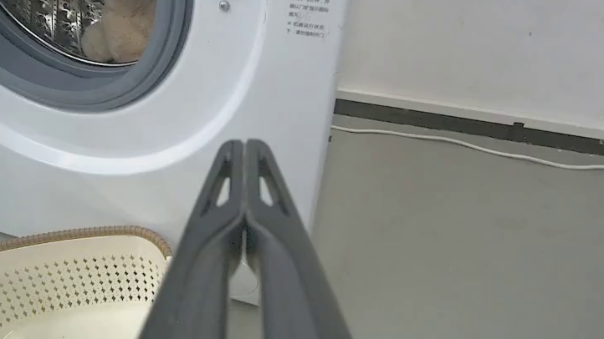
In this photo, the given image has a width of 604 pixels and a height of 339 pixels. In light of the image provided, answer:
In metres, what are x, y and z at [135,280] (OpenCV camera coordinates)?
(-0.238, 0.159, 0.569)

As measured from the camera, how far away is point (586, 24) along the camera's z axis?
0.789 m

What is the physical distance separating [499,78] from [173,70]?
730 millimetres

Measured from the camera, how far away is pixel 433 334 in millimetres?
645

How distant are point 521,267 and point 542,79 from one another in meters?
0.380

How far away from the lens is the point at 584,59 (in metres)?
0.832

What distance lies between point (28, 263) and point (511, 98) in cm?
92.9

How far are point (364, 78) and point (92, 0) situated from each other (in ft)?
1.909

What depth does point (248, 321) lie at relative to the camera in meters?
0.606

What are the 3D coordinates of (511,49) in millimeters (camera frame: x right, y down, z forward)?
(401, -235, 839)

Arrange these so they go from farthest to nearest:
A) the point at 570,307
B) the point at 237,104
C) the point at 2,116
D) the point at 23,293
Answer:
the point at 570,307 > the point at 23,293 > the point at 2,116 > the point at 237,104

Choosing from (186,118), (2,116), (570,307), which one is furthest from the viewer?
(570,307)

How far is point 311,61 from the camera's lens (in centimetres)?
32.6

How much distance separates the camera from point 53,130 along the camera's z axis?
46.1 cm

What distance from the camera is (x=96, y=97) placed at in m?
0.412

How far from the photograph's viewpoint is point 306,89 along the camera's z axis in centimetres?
34.4

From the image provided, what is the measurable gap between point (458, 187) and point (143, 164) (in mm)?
638

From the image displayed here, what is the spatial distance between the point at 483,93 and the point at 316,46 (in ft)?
2.281

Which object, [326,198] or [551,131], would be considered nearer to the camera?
[326,198]

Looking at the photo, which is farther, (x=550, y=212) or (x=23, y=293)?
(x=550, y=212)

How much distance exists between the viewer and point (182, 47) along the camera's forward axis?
1.187 ft

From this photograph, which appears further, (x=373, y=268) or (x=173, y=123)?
(x=373, y=268)

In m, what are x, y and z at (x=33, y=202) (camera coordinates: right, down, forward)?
(-0.389, 0.051, 0.543)
